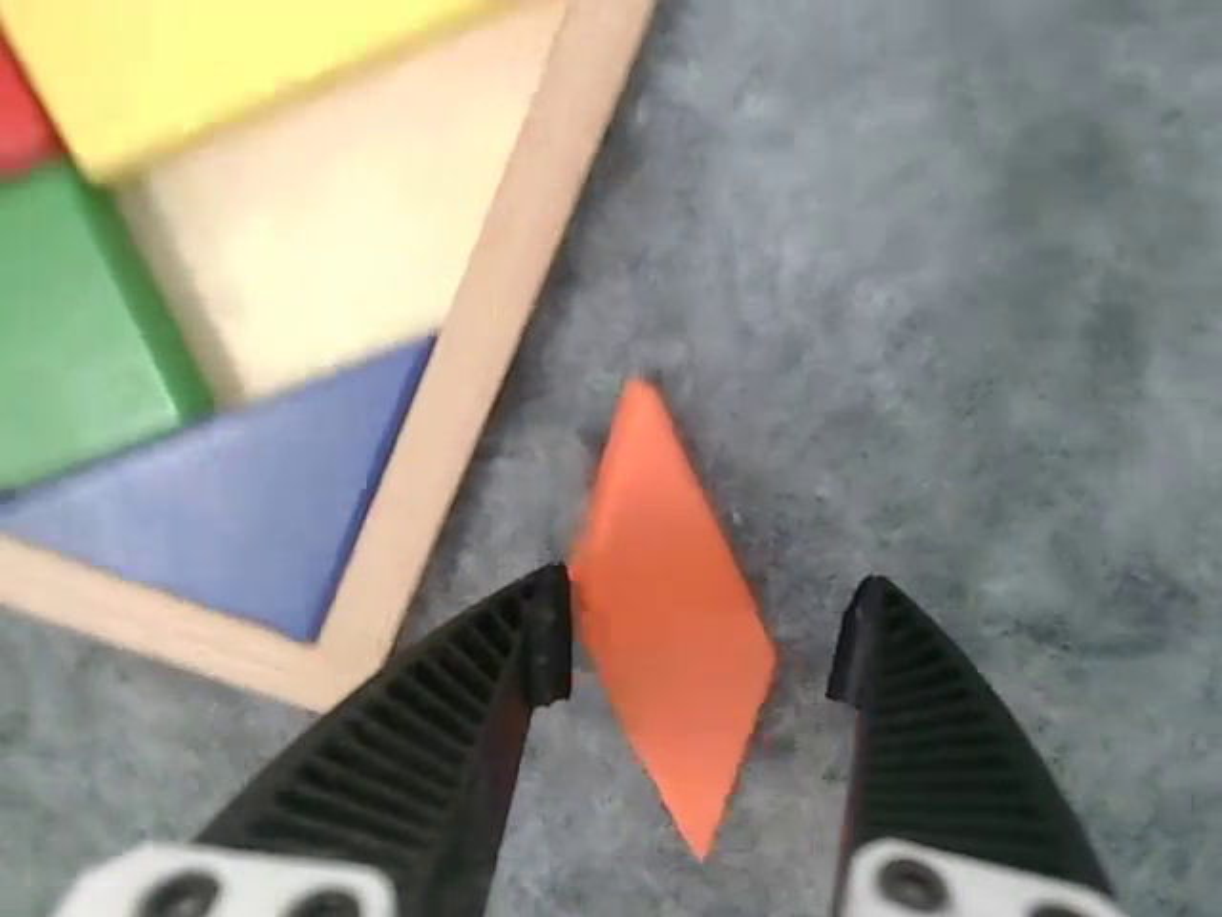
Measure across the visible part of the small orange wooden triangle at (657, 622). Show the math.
Actual span ~ 2.5 cm
Edges: (590, 654), (746, 582)
Span in pixels = sqrt((746 - 590)**2 + (654 - 582)**2) = 172 px
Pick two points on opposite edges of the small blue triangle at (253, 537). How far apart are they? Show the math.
Actual span ~ 3.2 cm
Edges: (210, 420), (291, 637)
Span in pixels = sqrt((291 - 210)**2 + (637 - 420)**2) = 232 px
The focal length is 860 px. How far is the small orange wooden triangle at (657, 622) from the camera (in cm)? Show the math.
Distance = focal length * actual span / span in pixels = 860 * 2.5 / 172 = 12.5 cm
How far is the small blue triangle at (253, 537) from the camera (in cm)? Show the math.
Distance = focal length * actual span / span in pixels = 860 * 3.2 / 232 = 11.9 cm
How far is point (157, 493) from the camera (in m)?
0.120
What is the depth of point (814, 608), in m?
0.140
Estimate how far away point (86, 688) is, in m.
0.135
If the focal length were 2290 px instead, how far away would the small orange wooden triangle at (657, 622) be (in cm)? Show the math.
Distance = focal length * actual span / span in pixels = 2290 * 2.5 / 172 = 33.3 cm
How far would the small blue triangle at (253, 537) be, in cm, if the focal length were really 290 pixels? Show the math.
Distance = focal length * actual span / span in pixels = 290 * 3.2 / 232 = 4.0 cm
